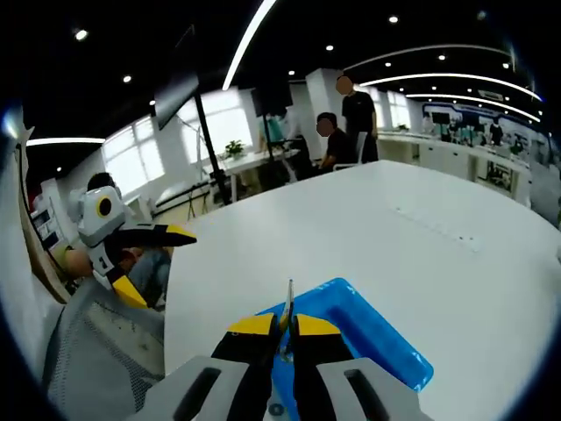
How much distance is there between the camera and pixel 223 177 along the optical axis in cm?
92.1

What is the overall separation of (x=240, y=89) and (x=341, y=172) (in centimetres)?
398.3

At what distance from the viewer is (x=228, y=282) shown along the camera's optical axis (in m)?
0.326

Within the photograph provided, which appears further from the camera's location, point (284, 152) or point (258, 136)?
point (258, 136)

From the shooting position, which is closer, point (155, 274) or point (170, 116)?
point (170, 116)

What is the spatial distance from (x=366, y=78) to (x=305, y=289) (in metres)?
5.362

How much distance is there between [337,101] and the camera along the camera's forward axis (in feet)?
10.029

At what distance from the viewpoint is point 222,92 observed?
324.0 centimetres

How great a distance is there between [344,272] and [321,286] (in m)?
0.098

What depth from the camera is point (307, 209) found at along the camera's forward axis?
54.5 cm

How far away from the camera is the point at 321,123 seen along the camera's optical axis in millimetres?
1758

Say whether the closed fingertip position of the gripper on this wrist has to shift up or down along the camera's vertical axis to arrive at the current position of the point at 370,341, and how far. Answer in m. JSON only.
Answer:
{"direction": "down", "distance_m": 0.073}

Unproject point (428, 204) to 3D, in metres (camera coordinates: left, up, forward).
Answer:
(-0.424, 0.060, 0.420)

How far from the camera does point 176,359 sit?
185mm

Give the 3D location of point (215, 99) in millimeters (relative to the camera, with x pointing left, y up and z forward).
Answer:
(1510, 2808, 3255)

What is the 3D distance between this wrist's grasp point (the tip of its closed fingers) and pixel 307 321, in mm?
35

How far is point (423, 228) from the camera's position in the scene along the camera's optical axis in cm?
33.8

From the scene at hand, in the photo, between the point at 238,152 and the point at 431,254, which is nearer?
the point at 431,254

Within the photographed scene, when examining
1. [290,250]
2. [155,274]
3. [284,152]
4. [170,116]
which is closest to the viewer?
[290,250]

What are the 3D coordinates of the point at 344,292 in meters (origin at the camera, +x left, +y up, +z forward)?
(-0.074, -0.081, 0.206)

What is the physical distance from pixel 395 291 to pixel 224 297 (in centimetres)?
27.8

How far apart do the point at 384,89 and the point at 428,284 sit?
618.7cm

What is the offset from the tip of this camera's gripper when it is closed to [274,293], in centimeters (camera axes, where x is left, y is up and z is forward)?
(1.7, -4.8, 16.1)

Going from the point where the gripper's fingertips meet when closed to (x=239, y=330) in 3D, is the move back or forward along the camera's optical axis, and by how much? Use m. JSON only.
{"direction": "back", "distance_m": 0.047}

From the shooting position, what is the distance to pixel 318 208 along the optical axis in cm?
53.4

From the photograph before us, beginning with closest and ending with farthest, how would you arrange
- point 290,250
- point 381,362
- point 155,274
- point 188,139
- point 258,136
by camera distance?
point 381,362
point 290,250
point 155,274
point 188,139
point 258,136

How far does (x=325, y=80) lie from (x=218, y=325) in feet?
13.340
